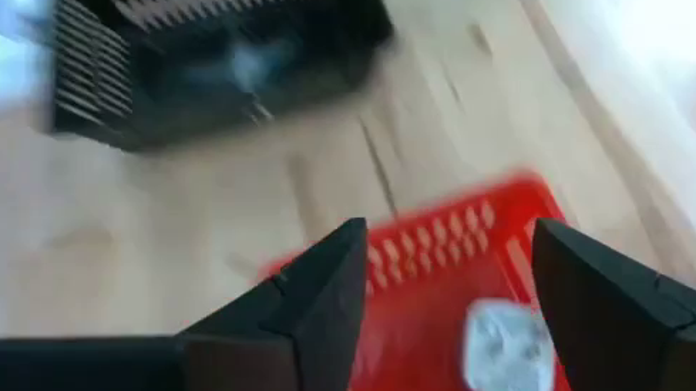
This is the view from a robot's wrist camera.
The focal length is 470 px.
To land on the small white cube at (510, 353), should the red basket at (450, 253) move up or down on screen? -> down
Based on this photo, does the end effector appear left of the small white cube at (510, 353)? -> yes
